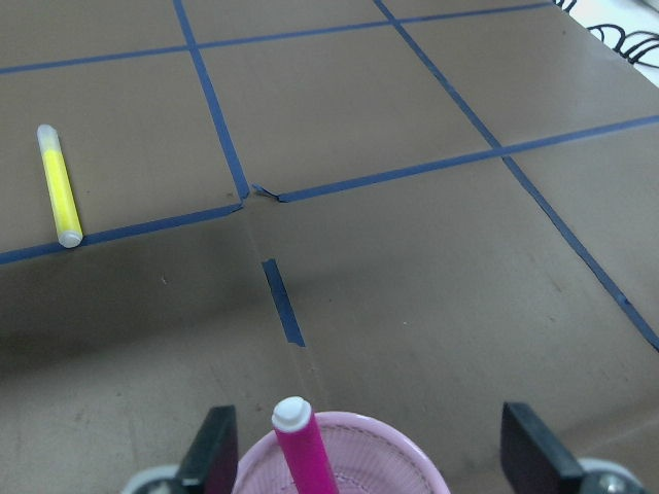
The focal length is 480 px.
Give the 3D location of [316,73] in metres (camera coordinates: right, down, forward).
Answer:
(-0.020, -0.179, 0.499)

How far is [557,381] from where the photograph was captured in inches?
12.21

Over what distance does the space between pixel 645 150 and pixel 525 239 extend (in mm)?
187

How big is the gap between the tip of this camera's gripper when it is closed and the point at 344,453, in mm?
58

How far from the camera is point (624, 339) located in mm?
332

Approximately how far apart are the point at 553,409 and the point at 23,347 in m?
0.336

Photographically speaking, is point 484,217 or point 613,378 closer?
point 613,378

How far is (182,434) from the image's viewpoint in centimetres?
27.5

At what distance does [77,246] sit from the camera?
347 mm

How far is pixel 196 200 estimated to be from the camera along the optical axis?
38.3 cm

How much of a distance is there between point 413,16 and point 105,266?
463 mm

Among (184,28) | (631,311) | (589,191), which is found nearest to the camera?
(631,311)

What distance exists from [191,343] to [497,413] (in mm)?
199

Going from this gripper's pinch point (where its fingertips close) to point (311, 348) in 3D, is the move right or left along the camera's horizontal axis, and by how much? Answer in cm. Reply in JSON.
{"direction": "left", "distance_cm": 2.6}

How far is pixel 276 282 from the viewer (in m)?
0.341

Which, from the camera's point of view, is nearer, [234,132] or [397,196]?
[397,196]

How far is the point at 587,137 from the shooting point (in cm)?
46.5

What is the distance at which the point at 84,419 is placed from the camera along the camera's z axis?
0.906 feet

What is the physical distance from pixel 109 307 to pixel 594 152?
1.440 ft

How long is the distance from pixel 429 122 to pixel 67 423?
381 mm

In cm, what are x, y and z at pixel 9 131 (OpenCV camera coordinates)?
(-28.6, -9.9, 41.6)

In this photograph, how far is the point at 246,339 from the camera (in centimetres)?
31.3

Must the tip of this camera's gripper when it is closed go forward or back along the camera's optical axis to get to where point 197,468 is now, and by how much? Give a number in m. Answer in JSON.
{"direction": "back", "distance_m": 0.048}

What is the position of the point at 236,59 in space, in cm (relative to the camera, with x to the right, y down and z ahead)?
(-10.5, -19.6, 50.5)

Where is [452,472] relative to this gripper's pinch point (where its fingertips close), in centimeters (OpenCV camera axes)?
(5.6, 7.1, 11.3)

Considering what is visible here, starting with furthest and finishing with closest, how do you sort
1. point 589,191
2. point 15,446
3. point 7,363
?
point 589,191 > point 7,363 > point 15,446
